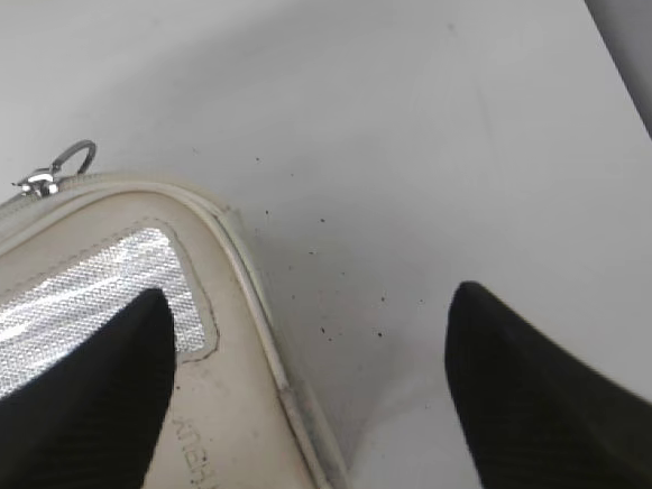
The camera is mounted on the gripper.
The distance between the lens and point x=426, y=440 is 12.3 inches.
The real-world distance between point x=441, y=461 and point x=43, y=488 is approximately 10.9 inches.
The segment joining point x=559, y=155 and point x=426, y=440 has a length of 7.4 inches.
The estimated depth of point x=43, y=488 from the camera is 2.6 inches.
